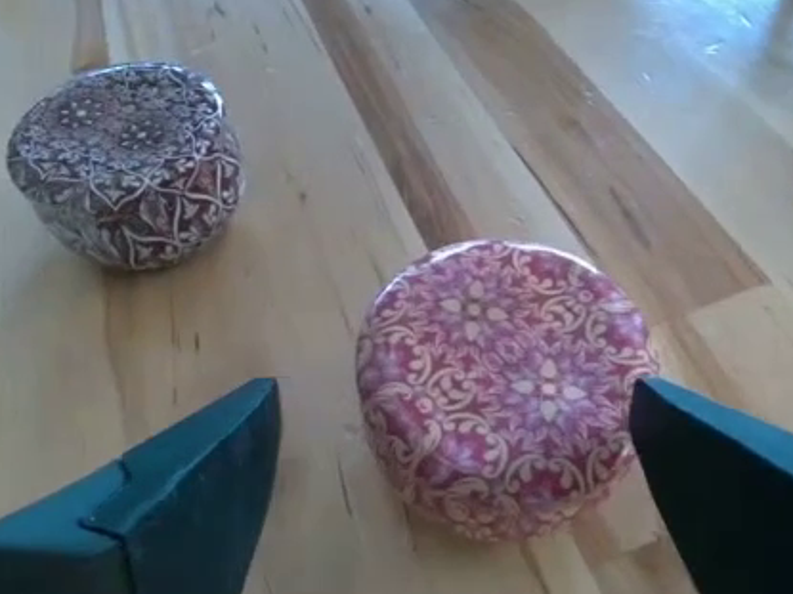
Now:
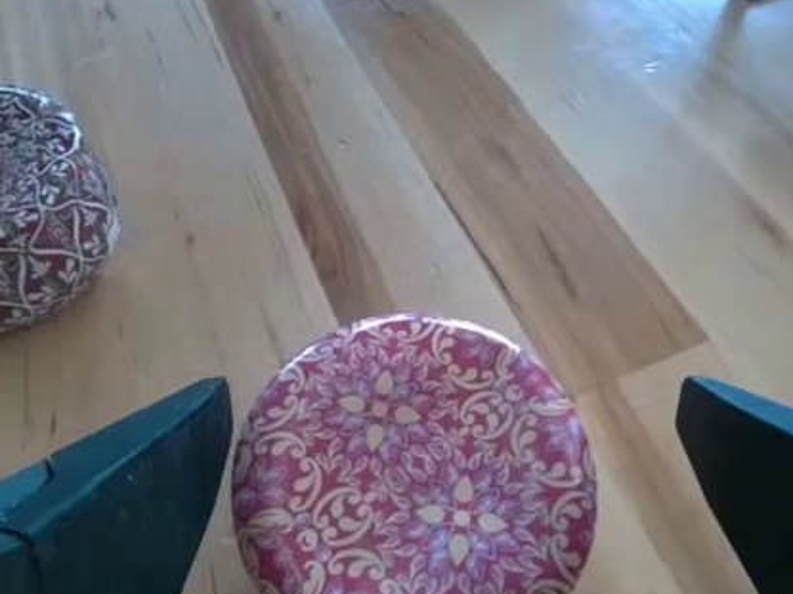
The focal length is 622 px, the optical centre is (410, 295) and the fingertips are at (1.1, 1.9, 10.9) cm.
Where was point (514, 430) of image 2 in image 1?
[587, 324]
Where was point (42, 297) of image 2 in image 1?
[190, 236]
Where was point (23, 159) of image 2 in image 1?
[180, 118]
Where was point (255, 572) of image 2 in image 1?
[383, 431]
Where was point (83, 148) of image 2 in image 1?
[223, 112]
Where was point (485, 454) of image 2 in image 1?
[564, 342]
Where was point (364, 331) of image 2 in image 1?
[455, 253]
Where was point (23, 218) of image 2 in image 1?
[183, 165]
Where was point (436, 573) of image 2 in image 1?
[532, 428]
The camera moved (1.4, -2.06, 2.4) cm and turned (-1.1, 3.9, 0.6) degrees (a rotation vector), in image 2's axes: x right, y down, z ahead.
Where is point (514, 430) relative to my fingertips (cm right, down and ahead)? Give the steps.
Match in image 1: (587, 324)
Lens distortion: small
Without the rotation = (587, 324) rotated by (1.1, -3.9, -0.6) degrees = (542, 310)
Shift in y = 310 - 430 = -120 px
Pixels from centre = 310 - 295 = 15 px
Depth = (focal length * move down - pixels from centre * move ahead) / shift = (622 * (-2.06) - 15 * 2.4) / (-120) = (-1281.32 - 36) / (-120) = -1317.32 / (-120) = 11.0 cm
Right of the camera = (x - centre x) * depth / focal length = (514 - 410) * 11.0 / 622 = 1.8 cm
Down from the camera = (y - centre y) * depth / focal length = (430 - 295) * 11.0 / 622 = 2.4 cm
Offset = (right, down, depth) - fingertips = (1.8, 2.4, 11.0) - (1.1, 1.9, 10.9) = (0.7, 0.5, 0.1) cm
Is that point where the fingertips would close? yes
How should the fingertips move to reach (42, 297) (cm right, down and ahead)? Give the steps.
Match in image 1: (190, 236)
Lens distortion: small
Without the rotation = (190, 236) rotated by (1.1, -3.9, -0.6) degrees = (140, 225)
Shift in x = 140 - 42 = 98 px
Pixels from centre = 140 - 410 = -270 px
Depth = (focal length * move right - pixels from centre * move ahead) / shift = (622 * 1.4 - (-270) * 2.4) / 98 = (870.8 - (-648)) / 98 = 1518.8 / 98 = 15.5 cm
Right of the camera = (x - centre x) * depth / focal length = (42 - 410) * 15.5 / 622 = -9.2 cm
Down from the camera = (y - centre y) * depth / focal length = (297 - 295) * 15.5 / 622 = 0.0 cm
Offset = (right, down, depth) - fingertips = (-9.2, 0.0, 15.5) - (1.1, 1.9, 10.9) = (-10.3, -1.9, 4.6) cm
Is that point where the fingertips would close? no
